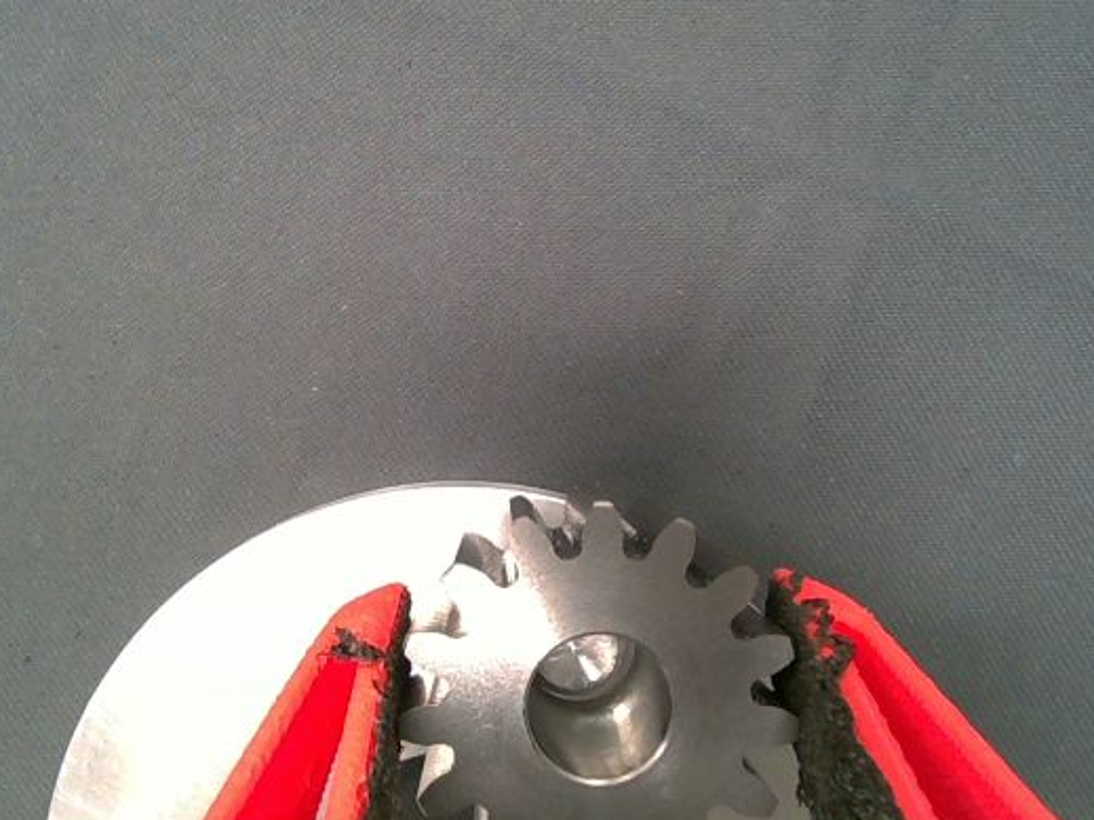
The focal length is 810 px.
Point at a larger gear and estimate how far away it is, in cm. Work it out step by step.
Position in the image: (595, 709)
Edge pixels: (429, 699), (777, 709)
Size in the image = sqrt((777 - 429)^2 + (709 - 699)^2) = 348 px
Actual size ≈ 3.5 cm
Distance = focal length * actual size / size in the image = 810 * 3.5 / 348 = 8.1 cm
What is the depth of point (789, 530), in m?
0.138
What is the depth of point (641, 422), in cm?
13.6
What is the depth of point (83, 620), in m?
0.127
